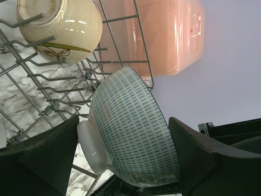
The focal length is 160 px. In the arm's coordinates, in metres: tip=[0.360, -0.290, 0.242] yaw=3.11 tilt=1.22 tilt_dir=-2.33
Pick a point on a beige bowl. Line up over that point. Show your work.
Beige bowl: pixel (61, 29)
Going straight down, the gripper lands at: (7, 105)
Gap right in the image ≈ 0.009 m
Gap up in the image ≈ 0.100 m
Image right, in the arm's axes = (cos(yaw), sin(yaw)) = (cos(3.11), sin(3.11)) = (-1.000, 0.032)
Image up, in the arm's axes = (-sin(yaw), cos(yaw)) = (-0.032, -1.000)
Move = gap right * image right + gap up * image up = 0.009 * (-1.000, 0.032) + 0.100 * (-0.032, -1.000) = (-0.012, -0.100) m
Target = tip + move = (0.360, -0.290) + (-0.012, -0.100) = (0.348, -0.390) m
Length of the move = sqrt((-0.012)^2 + (-0.100)^2) = 0.101 m
Lined up before the move (within 0.02 m)? 0.101 >= 0.02, so no
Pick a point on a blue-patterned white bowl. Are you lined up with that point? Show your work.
Blue-patterned white bowl: pixel (130, 126)
Going straight down, the gripper lands at: (7, 105)
Gap right in the image ≈ -0.031 m (measured parallel to the ground, though from here the point appears right of the landing spot)
Gap up in the image ≈ 0.005 m (measured parallel to the ground, though from here the point appears below the landing spot)
Image right, in the arm's axes = (cos(yaw), sin(yaw)) = (cos(3.11), sin(3.11)) = (-1.000, 0.032)
Image up, in the arm's axes = (-sin(yaw), cos(yaw)) = (-0.032, -1.000)
Move = gap right * image right + gap up * image up = -0.031 * (-1.000, 0.032) + 0.005 * (-0.032, -1.000) = (0.031, -0.006) m
Target = tip + move = (0.360, -0.290) + (0.031, -0.006) = (0.391, -0.296) m
Length of the move = sqrt(0.031^2 + (-0.006)^2) = 0.032 m
Lined up (within 0.02 m)? 0.032 >= 0.02, so no
